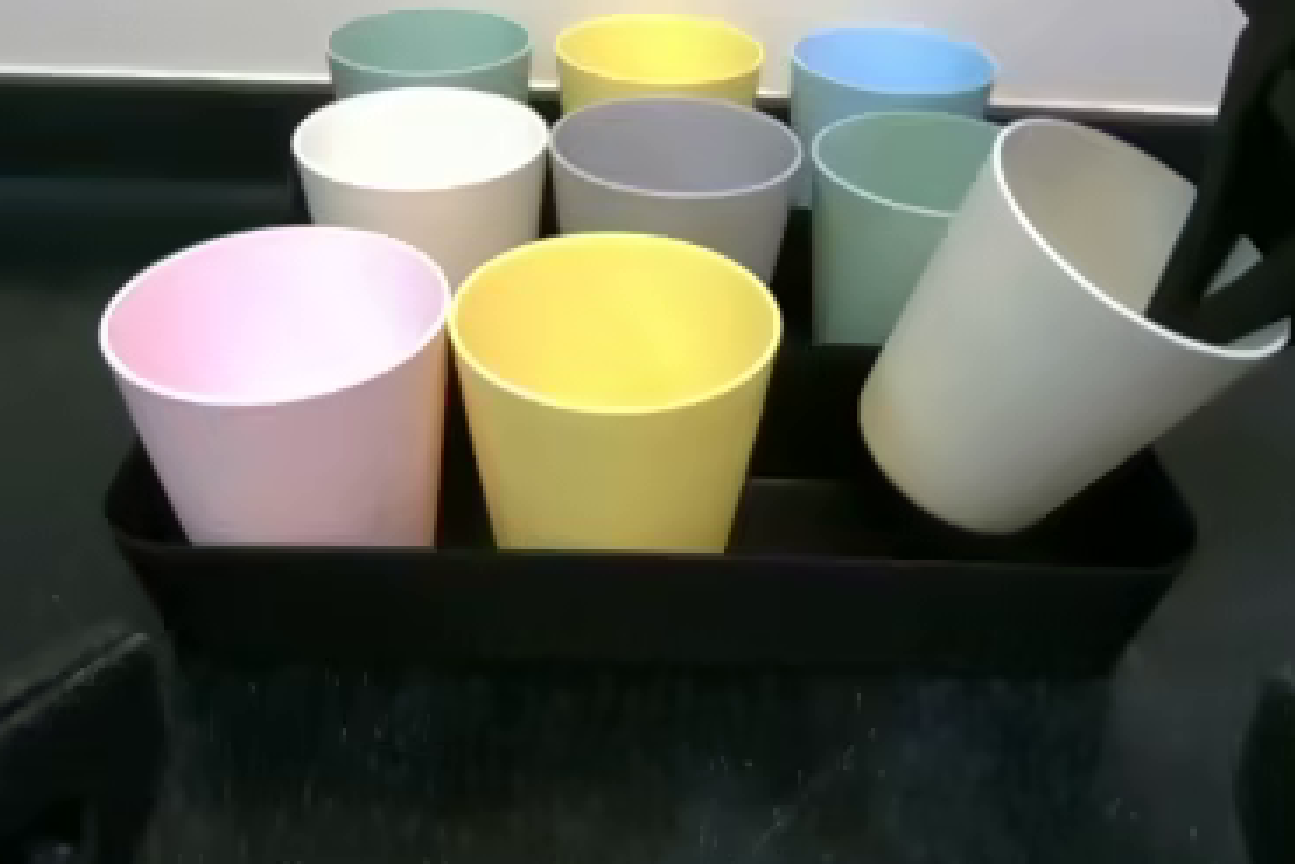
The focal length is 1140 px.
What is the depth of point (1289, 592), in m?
0.308
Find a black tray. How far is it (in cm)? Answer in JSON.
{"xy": [603, 592], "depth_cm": 26.0}
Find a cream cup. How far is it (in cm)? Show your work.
Position in the image: (1037, 341)
Edges: (955, 214), (1127, 457)
Size in pixels = √((1127 - 955)² + (457 - 214)²) = 298 px
Real size ≈ 6.6 cm
Distance from the camera = focal length · real size / size in pixels = 1140 · 6.6 / 298 = 25.2 cm
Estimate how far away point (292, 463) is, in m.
0.242
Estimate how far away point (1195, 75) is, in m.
0.479
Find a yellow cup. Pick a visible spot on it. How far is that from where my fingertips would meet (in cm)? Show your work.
Where the fingertips would meet: pixel (646, 786), depth ≈ 9.6 cm
Yellow cup: pixel (617, 383), depth ≈ 30.1 cm
Ahead = object depth - fingertip depth = 30.1 - 9.6 = 20.5 cm
Right of the fingertips ≈ -0.7 cm
Down from the fingertips ≈ -3.1 cm
Distance = √(ahead² + right² + down²) = √(20.5² + (-0.7)² + (-3.1)²) = 20.7 cm
